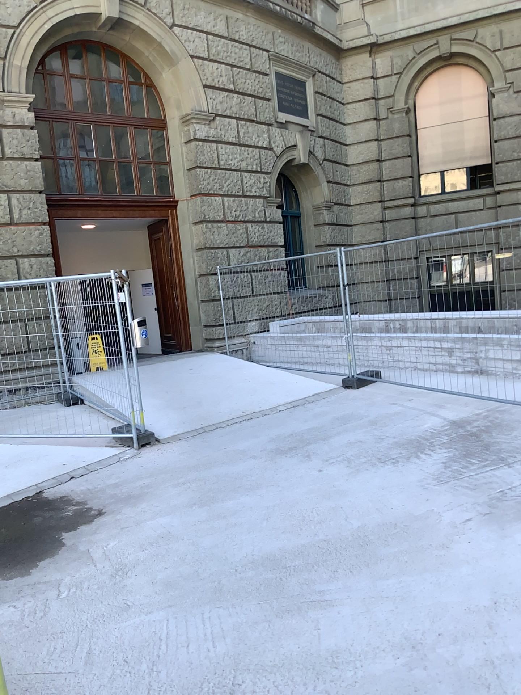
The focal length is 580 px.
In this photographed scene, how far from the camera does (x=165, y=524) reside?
4191 millimetres

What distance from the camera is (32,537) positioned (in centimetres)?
425

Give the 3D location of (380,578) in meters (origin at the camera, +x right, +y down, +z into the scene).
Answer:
(0.65, 1.27, 3.09)

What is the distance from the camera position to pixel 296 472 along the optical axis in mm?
4984

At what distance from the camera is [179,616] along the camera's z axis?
2.96 metres

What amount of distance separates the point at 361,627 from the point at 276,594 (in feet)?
1.75

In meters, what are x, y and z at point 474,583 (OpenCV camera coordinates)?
(1.10, 1.24, 2.93)

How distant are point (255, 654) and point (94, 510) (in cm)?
240

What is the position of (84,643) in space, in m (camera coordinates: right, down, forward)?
(-0.86, 1.49, 2.84)

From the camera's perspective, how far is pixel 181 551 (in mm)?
3725

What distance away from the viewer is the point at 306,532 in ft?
12.4

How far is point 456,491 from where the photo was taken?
4.11 meters

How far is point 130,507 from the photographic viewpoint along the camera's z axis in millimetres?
4590

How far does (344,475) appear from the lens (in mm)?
4758
